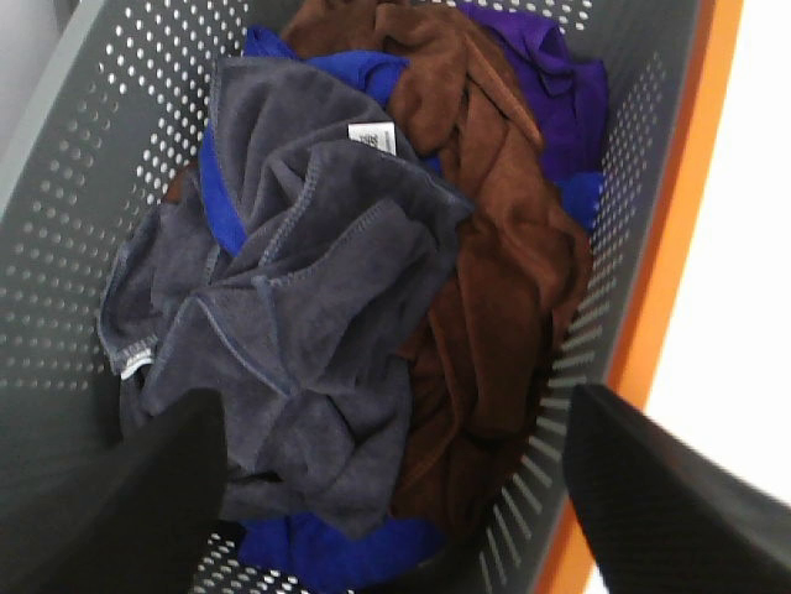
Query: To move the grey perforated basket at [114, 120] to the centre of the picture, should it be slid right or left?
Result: right
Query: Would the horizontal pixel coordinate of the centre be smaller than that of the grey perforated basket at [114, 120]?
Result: no
